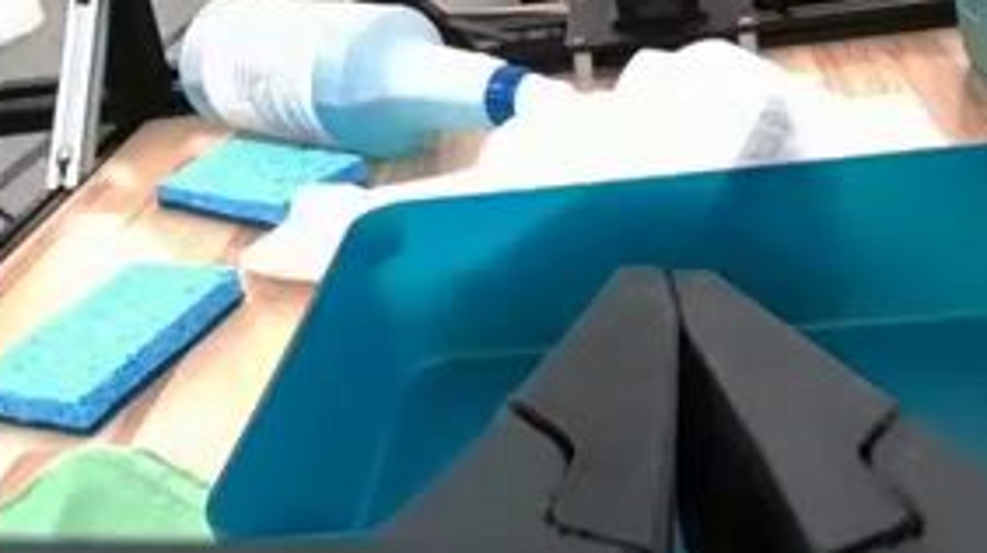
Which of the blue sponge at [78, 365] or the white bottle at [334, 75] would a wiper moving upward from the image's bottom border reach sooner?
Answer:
the blue sponge
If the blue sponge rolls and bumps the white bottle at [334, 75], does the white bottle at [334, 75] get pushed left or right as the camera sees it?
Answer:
right
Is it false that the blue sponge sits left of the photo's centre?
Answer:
no
